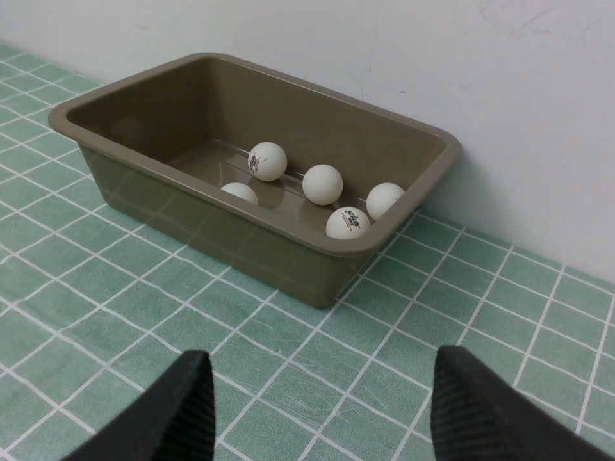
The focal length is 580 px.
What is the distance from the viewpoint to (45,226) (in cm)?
52.7

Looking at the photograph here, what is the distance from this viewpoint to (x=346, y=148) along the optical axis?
1.917ft

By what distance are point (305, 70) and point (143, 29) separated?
0.728ft

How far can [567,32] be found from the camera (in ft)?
1.459

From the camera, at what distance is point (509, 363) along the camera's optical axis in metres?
0.438

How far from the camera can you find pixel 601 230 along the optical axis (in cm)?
51.0

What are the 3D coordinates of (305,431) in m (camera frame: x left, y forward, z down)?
(0.001, 0.373, 0.130)

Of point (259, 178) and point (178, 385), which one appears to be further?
point (259, 178)

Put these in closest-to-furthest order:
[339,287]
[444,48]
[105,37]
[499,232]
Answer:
[339,287], [444,48], [499,232], [105,37]

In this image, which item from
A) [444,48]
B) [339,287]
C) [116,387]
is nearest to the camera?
[116,387]

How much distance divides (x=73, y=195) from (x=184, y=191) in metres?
0.188

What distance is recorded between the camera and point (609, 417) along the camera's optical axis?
0.405 m

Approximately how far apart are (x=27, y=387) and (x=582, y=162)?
0.458 m

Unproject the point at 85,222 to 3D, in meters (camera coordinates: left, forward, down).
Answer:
(0.204, 0.536, -0.007)

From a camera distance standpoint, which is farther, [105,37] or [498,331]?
[105,37]

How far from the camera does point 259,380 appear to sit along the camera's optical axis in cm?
40.3

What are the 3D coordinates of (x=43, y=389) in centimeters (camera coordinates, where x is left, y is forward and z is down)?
(17.5, 38.6, 10.6)

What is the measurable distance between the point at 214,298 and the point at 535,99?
1.015 feet

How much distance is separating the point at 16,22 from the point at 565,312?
776 millimetres

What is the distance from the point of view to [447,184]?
56.9 centimetres

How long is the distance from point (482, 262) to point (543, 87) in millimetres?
161

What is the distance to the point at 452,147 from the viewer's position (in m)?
0.516
